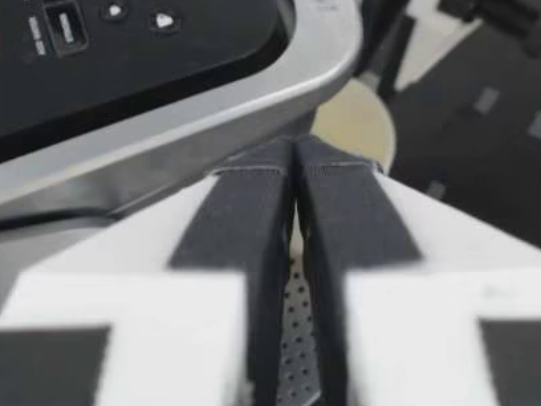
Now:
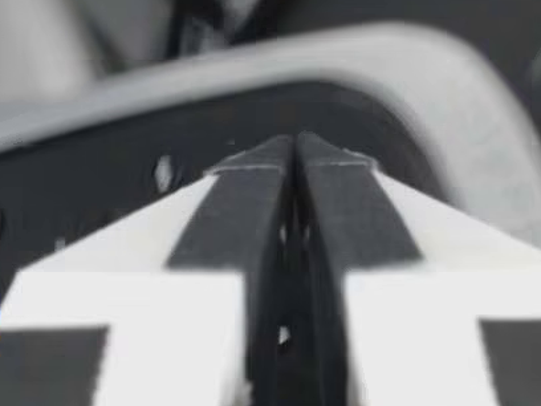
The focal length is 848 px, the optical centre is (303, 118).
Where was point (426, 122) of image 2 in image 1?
out of view
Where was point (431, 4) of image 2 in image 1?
out of view
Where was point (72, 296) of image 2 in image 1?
on the gripper
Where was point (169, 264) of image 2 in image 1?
on the gripper
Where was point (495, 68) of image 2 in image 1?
hidden
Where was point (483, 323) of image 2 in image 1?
on the gripper
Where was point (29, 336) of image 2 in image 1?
on the gripper
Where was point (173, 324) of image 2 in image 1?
on the gripper
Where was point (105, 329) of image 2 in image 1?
on the gripper
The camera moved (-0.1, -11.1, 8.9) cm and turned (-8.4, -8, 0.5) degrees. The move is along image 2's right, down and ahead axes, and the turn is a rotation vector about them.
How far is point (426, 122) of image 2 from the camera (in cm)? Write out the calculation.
Same point in image 1: out of view, so can't triangulate
Depth by eye ~ 19.2 cm
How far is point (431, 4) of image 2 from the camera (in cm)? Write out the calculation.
Same point in image 1: out of view, so can't triangulate
Depth by eye ~ 51.6 cm
